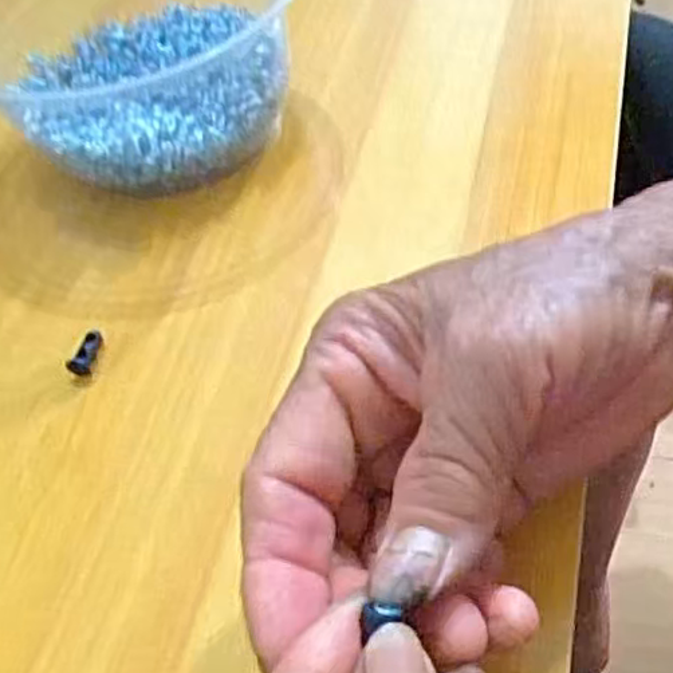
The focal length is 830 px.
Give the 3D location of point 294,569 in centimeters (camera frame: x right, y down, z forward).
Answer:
(-0.8, 4.8, 17.0)

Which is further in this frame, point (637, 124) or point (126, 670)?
point (637, 124)

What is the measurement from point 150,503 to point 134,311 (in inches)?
3.15

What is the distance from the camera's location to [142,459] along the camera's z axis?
26.7 centimetres

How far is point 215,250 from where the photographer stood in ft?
1.057

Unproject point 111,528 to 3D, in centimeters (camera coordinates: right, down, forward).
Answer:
(-6.3, 5.6, 25.1)

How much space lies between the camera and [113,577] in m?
0.240

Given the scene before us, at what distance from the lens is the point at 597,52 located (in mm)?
395

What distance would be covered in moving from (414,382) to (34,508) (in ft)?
0.440

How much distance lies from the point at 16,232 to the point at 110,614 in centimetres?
17.1

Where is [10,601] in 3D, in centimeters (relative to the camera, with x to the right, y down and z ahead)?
(-8.8, 7.4, 24.3)

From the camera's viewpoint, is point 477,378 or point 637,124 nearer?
point 477,378

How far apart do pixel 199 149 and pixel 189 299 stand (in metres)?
0.058

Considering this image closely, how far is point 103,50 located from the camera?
382mm

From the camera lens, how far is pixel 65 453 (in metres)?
0.273

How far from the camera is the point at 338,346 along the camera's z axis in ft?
0.635

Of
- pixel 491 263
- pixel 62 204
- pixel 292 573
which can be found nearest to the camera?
pixel 292 573

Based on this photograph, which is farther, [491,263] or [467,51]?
[467,51]

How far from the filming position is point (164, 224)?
1.104 ft

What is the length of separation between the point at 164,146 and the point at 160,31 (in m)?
0.077

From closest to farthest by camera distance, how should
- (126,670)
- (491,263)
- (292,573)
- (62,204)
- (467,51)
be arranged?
(292,573)
(491,263)
(126,670)
(62,204)
(467,51)

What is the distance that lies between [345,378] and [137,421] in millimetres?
108

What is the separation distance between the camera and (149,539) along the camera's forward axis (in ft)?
0.805
